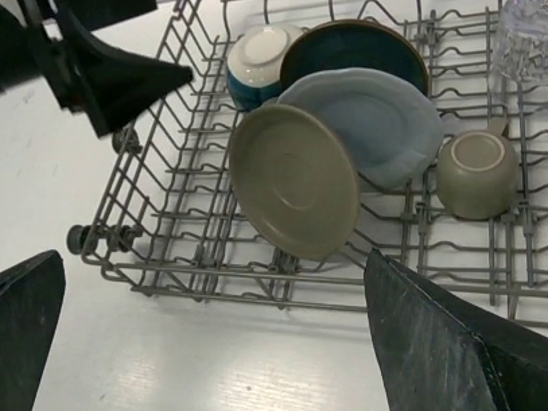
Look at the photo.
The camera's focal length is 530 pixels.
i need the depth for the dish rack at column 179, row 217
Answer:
57.6 centimetres
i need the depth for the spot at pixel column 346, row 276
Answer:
48.7 centimetres
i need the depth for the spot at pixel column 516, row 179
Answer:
45.5 centimetres
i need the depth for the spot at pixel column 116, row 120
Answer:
38.5 centimetres
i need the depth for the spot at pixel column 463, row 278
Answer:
45.5 centimetres
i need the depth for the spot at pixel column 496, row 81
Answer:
54.7 centimetres
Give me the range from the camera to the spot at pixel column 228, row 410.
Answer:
45.4 centimetres
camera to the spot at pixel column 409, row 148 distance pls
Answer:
47.4 centimetres
